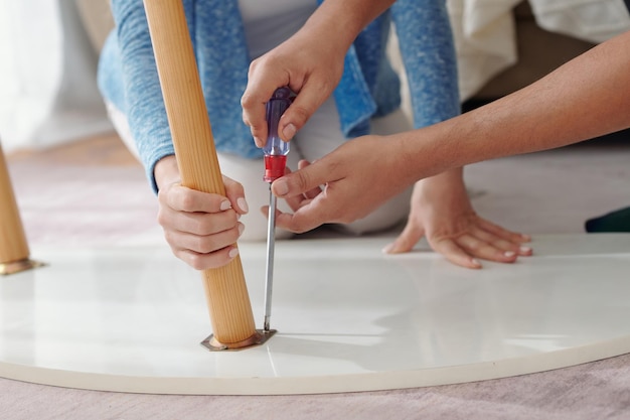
How much distance separates the camera from the screwdriver located at (273, 174)?
[A] 1149 millimeters
[B] 758 millimeters
Answer: [A]
Can you tell how far the point at (337, 207) is from the camera?
[A] 1173 millimeters
[B] 1691 millimeters
Answer: [A]
What is the distance between the camera and the point at (556, 133)?
[A] 1134 millimeters
[B] 1841 millimeters
[C] 699 millimeters
Answer: [A]
How much distance separates the camera from the point at (388, 165)?
[A] 1165 millimeters
[B] 1732 millimeters
Answer: [A]
Give me the depth of the point at (265, 107).
[A] 1146 millimeters
[B] 2104 millimeters
[C] 624 millimeters
[D] 3865 millimeters
Answer: [A]
Find the real distance, not the image one, between the point at (337, 207) and the screwdriver located at (273, 174).
[A] 71 millimeters
[B] 35 millimeters
[C] 144 millimeters
Answer: [A]
